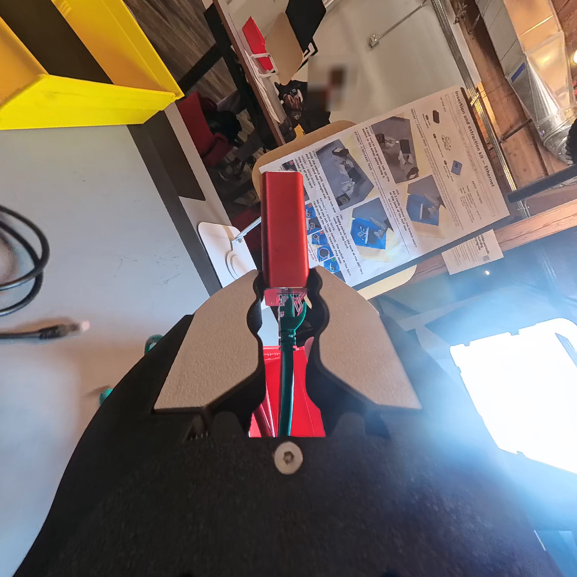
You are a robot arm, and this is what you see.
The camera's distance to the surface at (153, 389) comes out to seven centimetres.
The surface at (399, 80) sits three hundred seventy-five centimetres from the camera.
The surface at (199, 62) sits two hundred centimetres from the camera.
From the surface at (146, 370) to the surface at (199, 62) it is two hundred seventy-nine centimetres.
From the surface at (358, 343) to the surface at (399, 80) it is five hundred nineteen centimetres.
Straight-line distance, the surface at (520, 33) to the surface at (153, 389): three hundred fifty-six centimetres.
